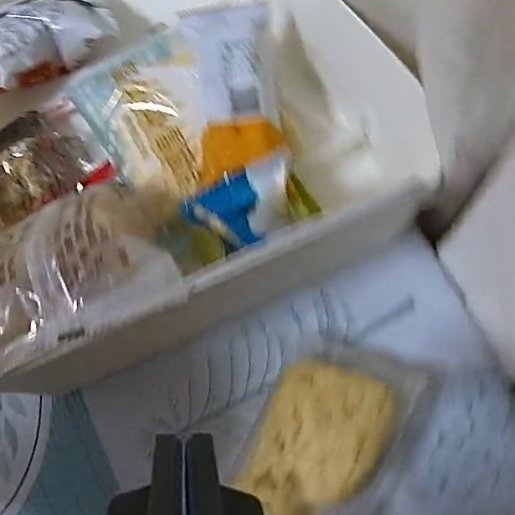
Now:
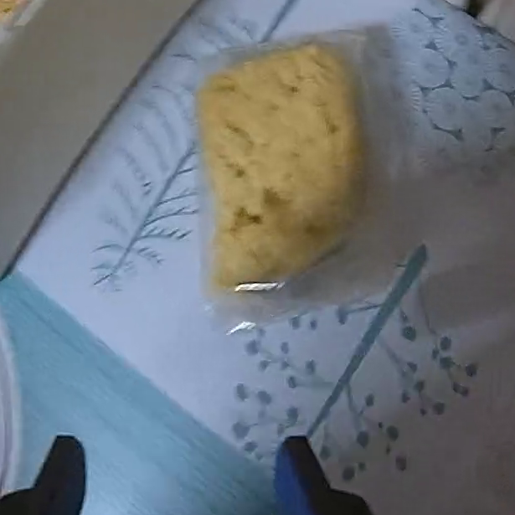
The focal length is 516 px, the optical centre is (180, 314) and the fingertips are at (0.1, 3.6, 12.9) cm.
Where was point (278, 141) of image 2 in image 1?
[317, 445]
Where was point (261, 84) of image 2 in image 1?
[332, 394]
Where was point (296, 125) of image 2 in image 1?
[336, 441]
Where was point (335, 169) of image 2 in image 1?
[342, 487]
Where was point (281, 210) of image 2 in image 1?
[292, 490]
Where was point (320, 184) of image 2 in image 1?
[326, 492]
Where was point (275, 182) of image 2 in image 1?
[299, 470]
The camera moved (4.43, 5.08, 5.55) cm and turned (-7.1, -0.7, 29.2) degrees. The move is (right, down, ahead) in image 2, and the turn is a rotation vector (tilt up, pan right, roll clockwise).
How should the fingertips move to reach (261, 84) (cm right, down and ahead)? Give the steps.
In image 1: (332, 394)
Lens distortion: too large to triangulate
Estimated depth ≈ 16.4 cm
Right of the camera ≈ 2.8 cm
Down from the camera ≈ -7.9 cm
Offset = (right, down, depth) - fingertips = (2.8, -7.9, 16.4) - (0.1, 3.6, 12.9) = (2.7, -11.5, 3.5) cm
Between the fingers? no
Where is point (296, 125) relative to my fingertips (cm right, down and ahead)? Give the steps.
In image 1: (336, 441)
Lens distortion: too large to triangulate
Estimated depth ≈ 15.9 cm
Right of the camera ≈ 3.8 cm
Down from the camera ≈ -6.2 cm
Offset = (right, down, depth) - fingertips = (3.8, -6.2, 15.9) - (0.1, 3.6, 12.9) = (3.7, -9.8, 3.0) cm
Between the fingers? no
